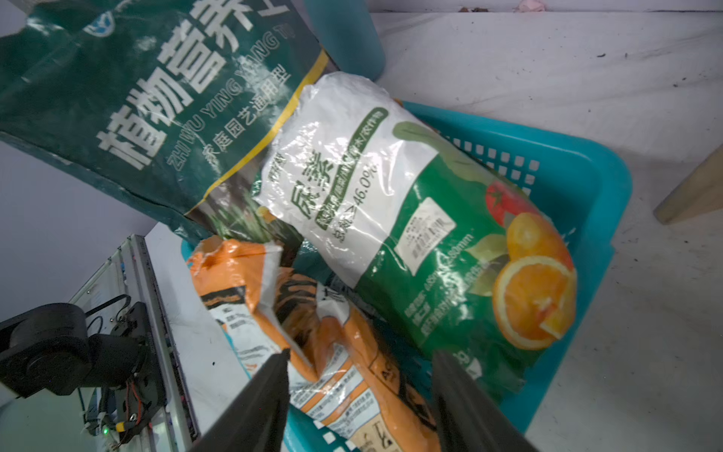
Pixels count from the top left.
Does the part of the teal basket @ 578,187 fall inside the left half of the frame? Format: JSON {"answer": "no"}
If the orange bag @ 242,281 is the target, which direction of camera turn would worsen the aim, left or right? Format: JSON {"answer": "right"}
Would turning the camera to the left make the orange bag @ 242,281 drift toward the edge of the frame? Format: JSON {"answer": "no"}
